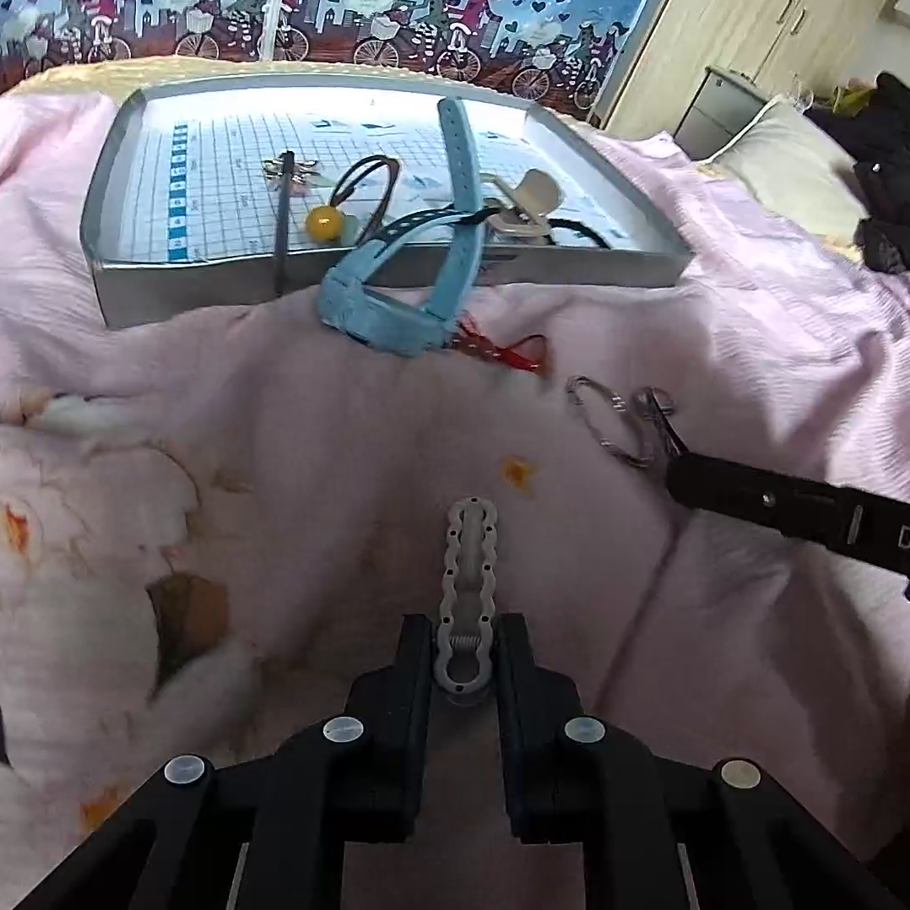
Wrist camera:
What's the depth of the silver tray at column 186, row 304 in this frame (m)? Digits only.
0.177
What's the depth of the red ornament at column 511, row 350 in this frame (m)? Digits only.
0.211
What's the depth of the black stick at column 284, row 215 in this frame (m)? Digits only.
0.190
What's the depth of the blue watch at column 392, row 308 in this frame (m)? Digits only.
0.180
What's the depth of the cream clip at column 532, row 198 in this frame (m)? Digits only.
0.255
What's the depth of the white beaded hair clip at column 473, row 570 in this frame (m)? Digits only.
0.129
